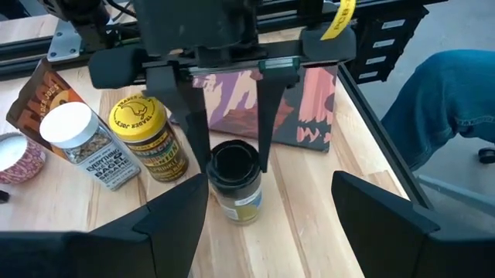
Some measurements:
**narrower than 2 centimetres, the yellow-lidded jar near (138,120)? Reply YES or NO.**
NO.

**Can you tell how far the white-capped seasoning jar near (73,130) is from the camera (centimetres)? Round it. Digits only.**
22

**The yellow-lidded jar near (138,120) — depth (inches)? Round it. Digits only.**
9

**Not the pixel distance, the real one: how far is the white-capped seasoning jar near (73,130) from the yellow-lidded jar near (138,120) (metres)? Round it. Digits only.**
0.06

